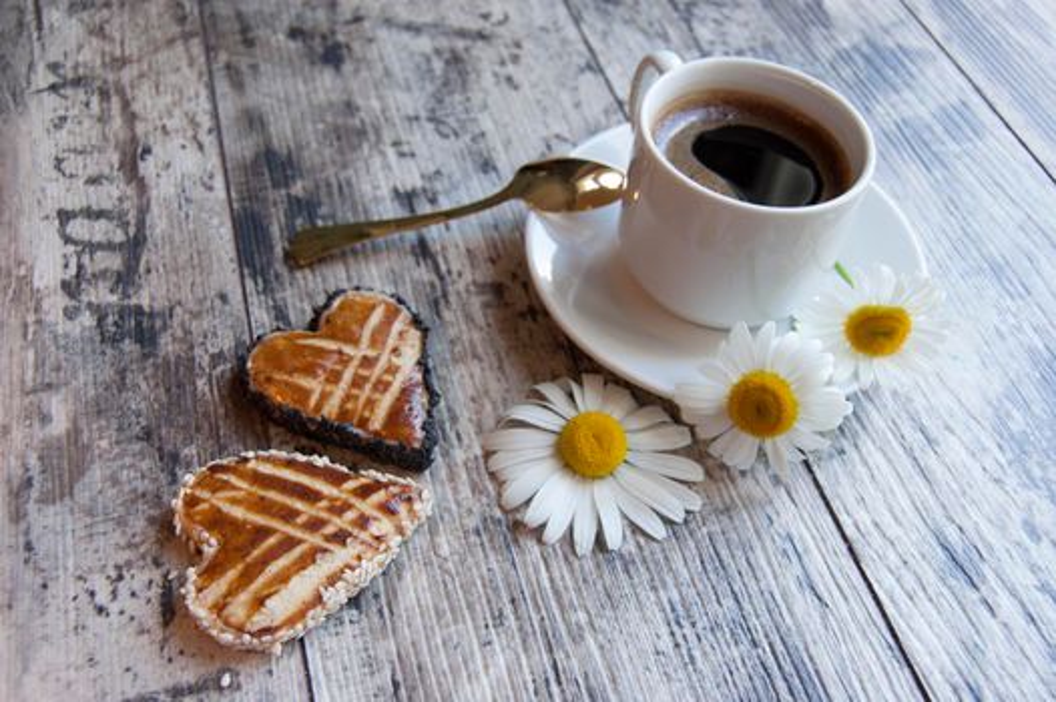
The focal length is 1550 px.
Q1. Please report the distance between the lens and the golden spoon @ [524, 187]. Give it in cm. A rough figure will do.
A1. 52 centimeters

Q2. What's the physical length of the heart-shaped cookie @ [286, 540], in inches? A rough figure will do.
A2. 3 inches

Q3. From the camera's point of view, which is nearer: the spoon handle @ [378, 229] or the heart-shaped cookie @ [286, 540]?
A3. the heart-shaped cookie

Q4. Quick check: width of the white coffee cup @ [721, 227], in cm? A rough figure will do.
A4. 7 centimeters

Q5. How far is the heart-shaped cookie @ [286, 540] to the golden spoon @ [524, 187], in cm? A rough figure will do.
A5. 15 centimeters

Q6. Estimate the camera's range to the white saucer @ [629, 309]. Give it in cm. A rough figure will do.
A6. 50 centimeters

